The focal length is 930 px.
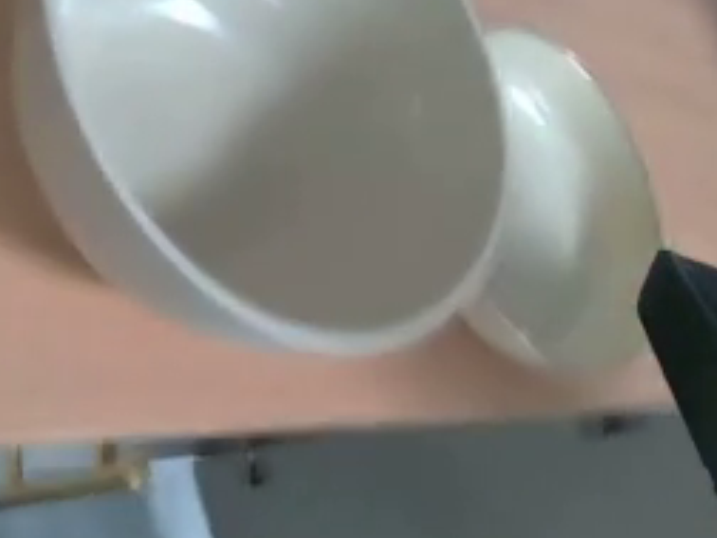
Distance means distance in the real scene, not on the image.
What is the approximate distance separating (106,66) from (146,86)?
0.014m

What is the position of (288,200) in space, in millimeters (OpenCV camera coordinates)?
(-22, -21, 284)

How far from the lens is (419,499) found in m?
0.787

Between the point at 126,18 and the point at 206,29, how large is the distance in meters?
0.027

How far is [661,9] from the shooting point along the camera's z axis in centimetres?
56.6

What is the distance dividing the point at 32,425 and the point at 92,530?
863mm

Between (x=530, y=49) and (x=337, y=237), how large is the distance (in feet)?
0.526

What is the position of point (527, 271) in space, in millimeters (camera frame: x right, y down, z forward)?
(67, 2, 388)

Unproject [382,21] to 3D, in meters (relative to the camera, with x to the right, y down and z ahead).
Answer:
(0.006, -0.074, 0.286)

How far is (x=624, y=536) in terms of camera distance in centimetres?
66.0

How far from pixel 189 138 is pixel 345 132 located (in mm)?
50

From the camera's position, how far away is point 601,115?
41.5 cm

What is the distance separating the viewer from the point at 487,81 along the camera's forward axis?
28.0cm

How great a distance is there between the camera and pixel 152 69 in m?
0.267

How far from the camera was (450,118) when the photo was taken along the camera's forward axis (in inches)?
11.10

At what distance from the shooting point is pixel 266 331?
0.623ft

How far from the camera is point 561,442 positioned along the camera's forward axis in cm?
68.7

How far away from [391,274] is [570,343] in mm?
148
